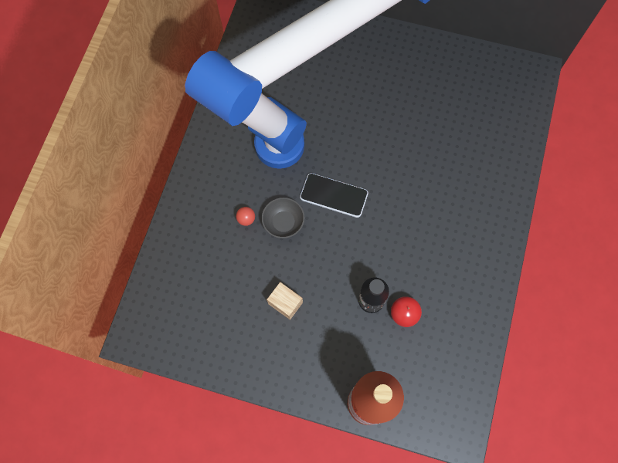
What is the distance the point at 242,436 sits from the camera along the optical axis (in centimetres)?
201.3

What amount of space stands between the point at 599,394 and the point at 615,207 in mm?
651

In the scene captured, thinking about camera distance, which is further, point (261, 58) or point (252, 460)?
point (252, 460)

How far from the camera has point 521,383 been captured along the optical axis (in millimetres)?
2054

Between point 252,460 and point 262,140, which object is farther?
point 252,460

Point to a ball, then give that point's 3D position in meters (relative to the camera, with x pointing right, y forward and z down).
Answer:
(245,216), at (-0.142, 1.423, -0.034)

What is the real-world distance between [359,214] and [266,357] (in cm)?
38.4

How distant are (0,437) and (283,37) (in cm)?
164.2

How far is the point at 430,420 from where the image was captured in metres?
1.324

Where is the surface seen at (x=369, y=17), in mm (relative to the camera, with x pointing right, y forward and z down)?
(112, 1174, -394)

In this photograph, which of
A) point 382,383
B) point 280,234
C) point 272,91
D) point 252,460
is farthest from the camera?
point 252,460

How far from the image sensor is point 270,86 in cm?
157.1

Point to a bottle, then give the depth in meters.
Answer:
[373, 295], 1.289 meters

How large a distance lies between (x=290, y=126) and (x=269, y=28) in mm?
391

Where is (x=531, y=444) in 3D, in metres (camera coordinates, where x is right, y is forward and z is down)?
(0.695, 1.997, 0.666)

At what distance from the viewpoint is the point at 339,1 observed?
114.1 cm

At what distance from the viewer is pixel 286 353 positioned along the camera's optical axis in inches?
53.94

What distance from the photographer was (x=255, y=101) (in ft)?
3.630

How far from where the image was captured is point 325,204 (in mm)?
1465
